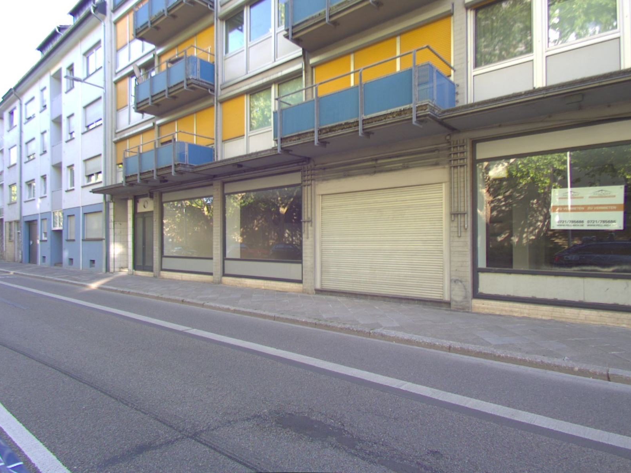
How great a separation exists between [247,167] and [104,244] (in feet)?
34.3

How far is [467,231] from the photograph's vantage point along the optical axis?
797 centimetres

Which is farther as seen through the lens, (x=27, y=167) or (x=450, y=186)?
(x=27, y=167)

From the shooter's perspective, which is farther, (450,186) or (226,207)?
(226,207)

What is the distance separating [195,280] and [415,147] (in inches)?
353

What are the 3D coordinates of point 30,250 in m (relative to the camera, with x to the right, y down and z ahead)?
(-20.77, 0.98, 27.63)

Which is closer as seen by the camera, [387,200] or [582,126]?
[582,126]

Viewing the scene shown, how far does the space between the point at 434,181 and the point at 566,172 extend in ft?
18.9

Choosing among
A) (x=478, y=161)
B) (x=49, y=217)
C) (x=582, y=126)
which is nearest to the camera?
(x=582, y=126)

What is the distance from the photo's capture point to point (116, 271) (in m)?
18.0

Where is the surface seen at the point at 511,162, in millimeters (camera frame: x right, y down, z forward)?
(3919, -1433, 8108)

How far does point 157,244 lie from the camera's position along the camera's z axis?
1546 centimetres

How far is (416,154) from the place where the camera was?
8754 mm

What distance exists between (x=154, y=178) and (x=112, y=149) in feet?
22.5

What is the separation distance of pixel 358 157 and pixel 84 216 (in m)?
17.2

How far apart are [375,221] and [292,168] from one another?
297cm

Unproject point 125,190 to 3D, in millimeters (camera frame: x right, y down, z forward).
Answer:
(-7990, -1876, 16123)

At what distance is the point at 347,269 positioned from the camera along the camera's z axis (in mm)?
9902

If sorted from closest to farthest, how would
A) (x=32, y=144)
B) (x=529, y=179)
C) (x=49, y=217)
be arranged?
(x=529, y=179)
(x=49, y=217)
(x=32, y=144)

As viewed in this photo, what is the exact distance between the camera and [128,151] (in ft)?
56.4

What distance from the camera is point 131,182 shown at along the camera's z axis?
46.4 ft

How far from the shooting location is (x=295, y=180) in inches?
434

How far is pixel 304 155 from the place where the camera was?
10.1 metres
